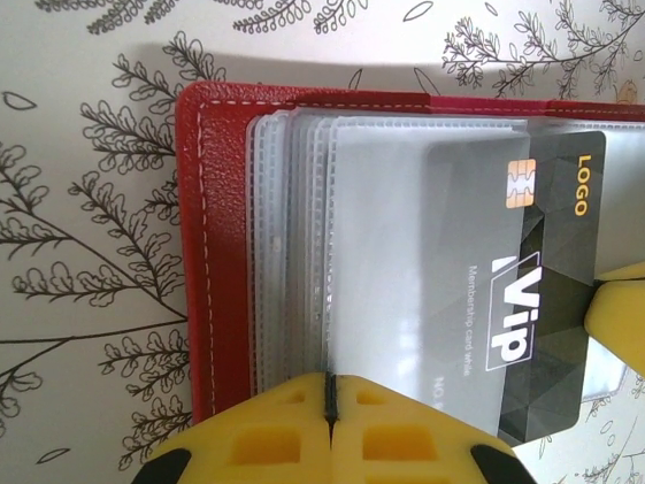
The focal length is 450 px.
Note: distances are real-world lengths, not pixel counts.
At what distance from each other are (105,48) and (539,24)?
0.411 feet

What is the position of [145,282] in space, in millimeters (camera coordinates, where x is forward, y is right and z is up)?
(83, -33, -7)

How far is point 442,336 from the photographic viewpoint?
0.10 metres

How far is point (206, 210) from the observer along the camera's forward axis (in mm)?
80

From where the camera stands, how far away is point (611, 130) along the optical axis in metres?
0.11

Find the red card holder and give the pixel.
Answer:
(216, 245)

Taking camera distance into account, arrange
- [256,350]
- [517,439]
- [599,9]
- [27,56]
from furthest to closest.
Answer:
1. [599,9]
2. [517,439]
3. [256,350]
4. [27,56]

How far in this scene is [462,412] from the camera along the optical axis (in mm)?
112

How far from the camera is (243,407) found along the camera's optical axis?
76 mm

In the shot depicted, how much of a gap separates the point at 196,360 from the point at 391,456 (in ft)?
0.13

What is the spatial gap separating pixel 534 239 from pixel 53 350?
0.340 ft

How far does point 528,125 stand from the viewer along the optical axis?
0.10 m

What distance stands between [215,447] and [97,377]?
0.03 m

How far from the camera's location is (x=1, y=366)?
0.238 feet

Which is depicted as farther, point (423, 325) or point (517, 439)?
point (517, 439)

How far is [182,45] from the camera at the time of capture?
0.08m

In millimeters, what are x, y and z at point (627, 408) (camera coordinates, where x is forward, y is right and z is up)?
(219, 149, -82)

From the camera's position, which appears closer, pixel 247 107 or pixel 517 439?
pixel 247 107

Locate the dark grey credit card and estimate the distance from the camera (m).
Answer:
[530, 291], 0.111 m

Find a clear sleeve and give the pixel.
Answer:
[386, 256]
